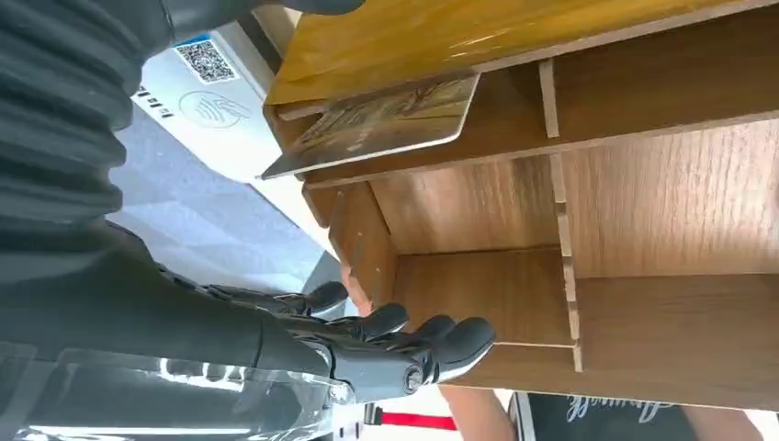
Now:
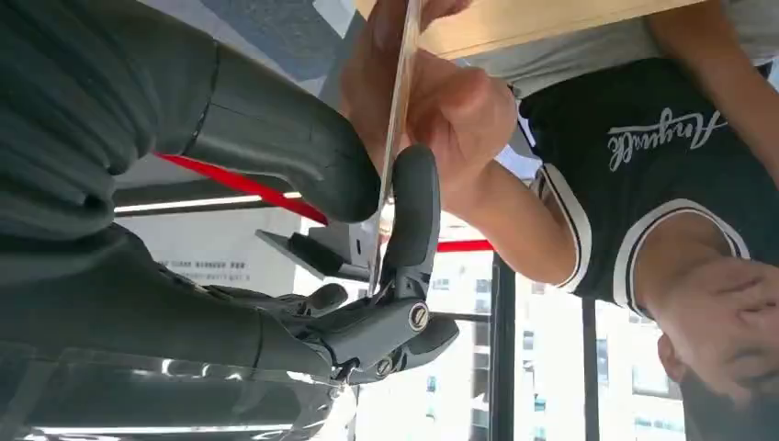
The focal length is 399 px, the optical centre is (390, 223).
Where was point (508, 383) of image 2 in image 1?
out of view
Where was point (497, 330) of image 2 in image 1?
out of view
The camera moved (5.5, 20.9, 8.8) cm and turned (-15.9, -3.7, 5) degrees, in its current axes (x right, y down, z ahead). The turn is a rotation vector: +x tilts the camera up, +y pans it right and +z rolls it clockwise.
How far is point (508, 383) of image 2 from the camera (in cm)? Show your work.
Same point in image 1: out of view, so can't triangulate
Depth ~ 283.7 cm
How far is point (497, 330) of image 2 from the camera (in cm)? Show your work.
Same point in image 1: out of view, so can't triangulate
Depth ~ 297.8 cm
